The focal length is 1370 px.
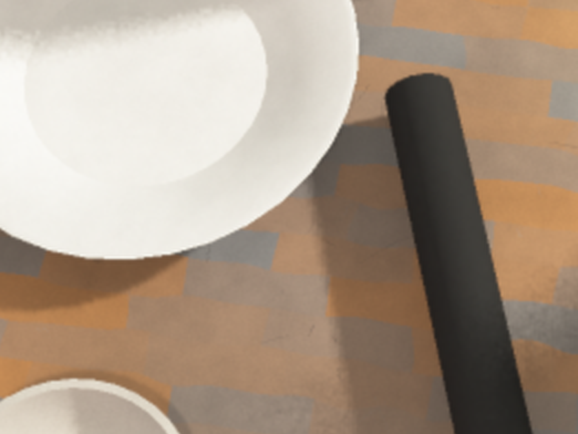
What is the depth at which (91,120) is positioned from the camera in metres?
0.510

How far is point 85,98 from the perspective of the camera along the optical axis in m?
0.514

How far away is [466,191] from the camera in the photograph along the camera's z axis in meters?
0.464

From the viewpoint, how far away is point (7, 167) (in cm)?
49.7

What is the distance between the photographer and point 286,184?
1.554 feet

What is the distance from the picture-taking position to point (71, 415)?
46.0cm

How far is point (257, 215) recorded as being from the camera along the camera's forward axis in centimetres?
47.0
